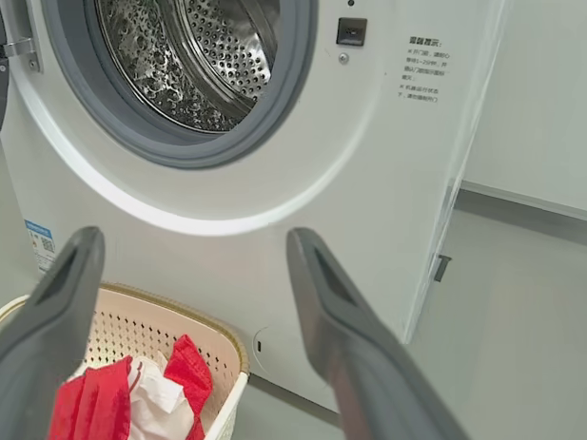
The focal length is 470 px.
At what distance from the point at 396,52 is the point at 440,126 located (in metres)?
0.063

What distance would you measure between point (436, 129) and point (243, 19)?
0.468 metres

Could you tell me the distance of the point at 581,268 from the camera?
0.932m

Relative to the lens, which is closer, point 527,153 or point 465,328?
point 465,328

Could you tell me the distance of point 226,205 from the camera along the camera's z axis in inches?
19.79

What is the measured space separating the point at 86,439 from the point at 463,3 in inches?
17.69

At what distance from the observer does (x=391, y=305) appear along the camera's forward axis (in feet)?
1.544

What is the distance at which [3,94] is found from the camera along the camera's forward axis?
474 mm

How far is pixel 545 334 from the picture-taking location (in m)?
0.783

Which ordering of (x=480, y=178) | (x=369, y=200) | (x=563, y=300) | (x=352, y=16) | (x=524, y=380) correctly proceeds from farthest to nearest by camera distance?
1. (x=480, y=178)
2. (x=563, y=300)
3. (x=524, y=380)
4. (x=369, y=200)
5. (x=352, y=16)

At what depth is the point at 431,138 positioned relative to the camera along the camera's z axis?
1.237 feet

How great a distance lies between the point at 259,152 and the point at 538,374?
1.670 ft

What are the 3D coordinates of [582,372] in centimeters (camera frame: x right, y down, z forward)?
(37.6, 20.2, 73.1)

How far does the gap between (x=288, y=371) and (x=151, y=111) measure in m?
0.352

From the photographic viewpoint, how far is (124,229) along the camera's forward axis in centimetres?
56.2

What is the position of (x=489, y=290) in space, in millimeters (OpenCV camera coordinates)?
(306, 112, 855)

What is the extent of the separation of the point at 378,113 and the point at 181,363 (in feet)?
1.147

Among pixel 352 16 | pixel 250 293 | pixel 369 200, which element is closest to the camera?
pixel 352 16

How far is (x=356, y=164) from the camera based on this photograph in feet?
1.337

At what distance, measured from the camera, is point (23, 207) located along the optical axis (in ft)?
2.094

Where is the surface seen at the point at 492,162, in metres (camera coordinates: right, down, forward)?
(0.353, -0.108, 0.962)

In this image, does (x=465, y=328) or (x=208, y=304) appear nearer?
(x=208, y=304)

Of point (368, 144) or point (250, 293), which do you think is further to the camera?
point (250, 293)
